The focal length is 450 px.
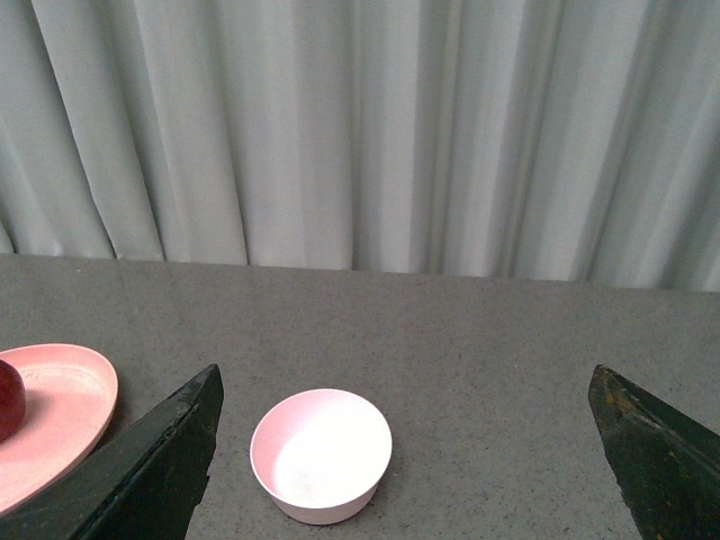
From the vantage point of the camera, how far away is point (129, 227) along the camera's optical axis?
2.364 feet

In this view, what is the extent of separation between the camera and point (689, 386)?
50.3cm

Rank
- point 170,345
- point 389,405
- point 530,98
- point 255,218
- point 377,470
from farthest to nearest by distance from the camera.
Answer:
point 255,218 → point 530,98 → point 170,345 → point 389,405 → point 377,470

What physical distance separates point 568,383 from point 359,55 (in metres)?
0.487

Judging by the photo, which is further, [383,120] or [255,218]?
[255,218]

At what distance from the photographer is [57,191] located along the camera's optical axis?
2.281ft

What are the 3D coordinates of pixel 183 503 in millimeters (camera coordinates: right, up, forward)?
(-33, -43, 83)

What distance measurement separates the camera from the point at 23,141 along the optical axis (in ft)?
2.129

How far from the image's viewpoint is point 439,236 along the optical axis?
73.5 cm

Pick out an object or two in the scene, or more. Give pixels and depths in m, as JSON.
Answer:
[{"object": "pale pink bowl", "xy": [321, 456], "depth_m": 0.427}]

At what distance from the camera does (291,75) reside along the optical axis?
58.3 cm

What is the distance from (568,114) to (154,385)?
2.088 feet

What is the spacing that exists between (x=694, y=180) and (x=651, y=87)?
141mm

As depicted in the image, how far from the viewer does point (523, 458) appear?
422 mm

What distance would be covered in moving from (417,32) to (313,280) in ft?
1.233

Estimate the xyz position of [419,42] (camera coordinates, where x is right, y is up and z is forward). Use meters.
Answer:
(0.073, 0.293, 0.560)

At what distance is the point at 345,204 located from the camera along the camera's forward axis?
684 mm

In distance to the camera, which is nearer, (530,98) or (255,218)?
(530,98)
